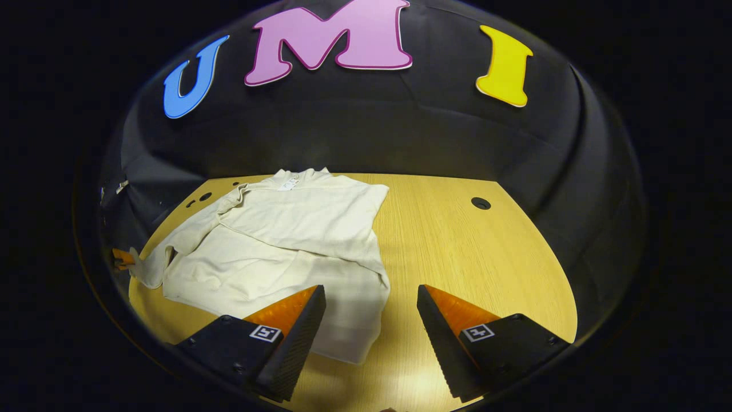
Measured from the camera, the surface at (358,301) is 21.1 cm away.
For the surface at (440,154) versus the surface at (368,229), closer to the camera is the surface at (368,229).
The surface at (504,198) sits 42.4 cm from the camera.
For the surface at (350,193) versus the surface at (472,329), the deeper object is the surface at (350,193).
